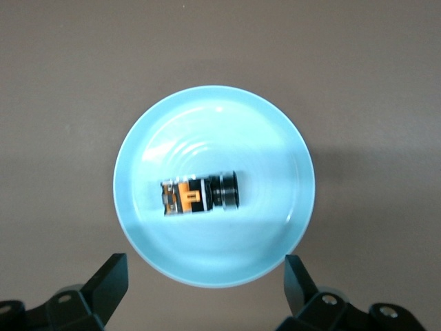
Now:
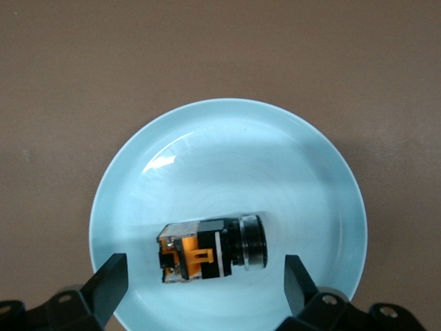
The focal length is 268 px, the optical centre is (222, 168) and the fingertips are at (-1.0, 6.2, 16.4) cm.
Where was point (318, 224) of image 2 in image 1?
[281, 180]
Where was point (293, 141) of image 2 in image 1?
[262, 119]
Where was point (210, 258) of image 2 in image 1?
[197, 198]
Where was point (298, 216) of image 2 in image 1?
[266, 174]
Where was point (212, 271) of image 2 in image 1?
[199, 208]
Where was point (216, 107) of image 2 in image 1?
[206, 92]
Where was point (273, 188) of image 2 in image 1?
[248, 154]
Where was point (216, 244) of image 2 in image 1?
[202, 188]
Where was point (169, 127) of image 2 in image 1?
[170, 107]
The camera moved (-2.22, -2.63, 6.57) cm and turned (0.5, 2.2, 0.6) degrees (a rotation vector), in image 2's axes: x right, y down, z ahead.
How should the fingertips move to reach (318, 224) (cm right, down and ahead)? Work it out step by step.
Match in image 1: (281, 180)
Lens distortion: small
Without the rotation = (281, 180) rotated by (-0.5, -2.2, -0.6) degrees = (270, 182)
Parallax in x = 270 − 318 = -48 px
Pixels from centre = 270 − 222 = 48 px
Depth = (focal length × move right − pixels from centre × move ahead) ÷ parallax = (268 × (-2.22) − 48 × 6.57) ÷ (-48) = (-594.96 − 315.36) ÷ (-48) = -910.32 ÷ (-48) = 19.0 cm
Right of the camera = (x − centre x) × depth ÷ focal length = (318 − 222) × 19.0 ÷ 268 = 6.8 cm
Down from the camera = (y − centre y) × depth ÷ focal length = (224 − 168) × 19.0 ÷ 268 = 4.0 cm
Offset = (right, down, depth) − fingertips = (6.8, 4.0, 19.0) − (-1.0, 6.2, 16.4) = (7.8, -2.2, 2.6) cm
Between the fingers? no
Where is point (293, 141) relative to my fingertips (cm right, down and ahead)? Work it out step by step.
Match in image 1: (262, 119)
Lens distortion: small
Without the rotation = (262, 119) rotated by (-0.5, -2.2, -0.6) degrees = (251, 121)
Parallax in x = 251 − 293 = -42 px
Pixels from centre = 251 − 222 = 29 px
Depth = (focal length × move right − pixels from centre × move ahead) ÷ parallax = (268 × (-2.22) − 29 × 6.57) ÷ (-42) = (-594.96 − 190.53) ÷ (-42) = -785.49 ÷ (-42) = 18.7 cm
Right of the camera = (x − centre x) × depth ÷ focal length = (293 − 222) × 18.7 ÷ 268 = 5.0 cm
Down from the camera = (y − centre y) × depth ÷ focal length = (141 − 168) × 18.7 ÷ 268 = -1.9 cm
Offset = (right, down, depth) − fingertips = (5.0, -1.9, 18.7) − (-1.0, 6.2, 16.4) = (6.0, -8.1, 2.3) cm
Between the fingers? no
